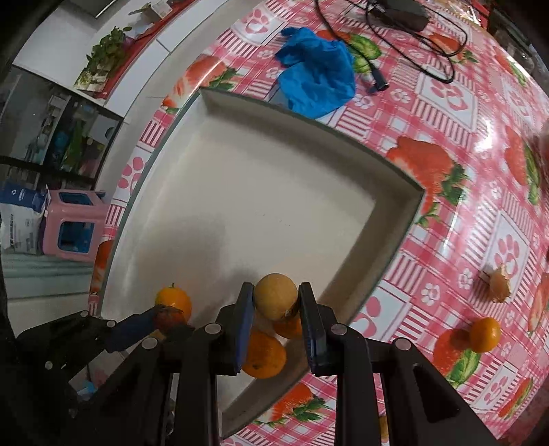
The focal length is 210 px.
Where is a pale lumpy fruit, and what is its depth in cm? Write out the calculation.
Location: (275, 293)
Endpoints: (254, 296), (297, 296)
Apparent size = 297 - 254 = 43 px
Physical size ≈ 2.3 cm
Distance from the camera = focal length · physical size / apparent size = 210 · 2.3 / 43 = 11.2 cm
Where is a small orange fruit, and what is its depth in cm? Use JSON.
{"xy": [172, 296], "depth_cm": 15.5}
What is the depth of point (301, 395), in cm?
15.1
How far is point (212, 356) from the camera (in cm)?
6.6
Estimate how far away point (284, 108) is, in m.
0.132
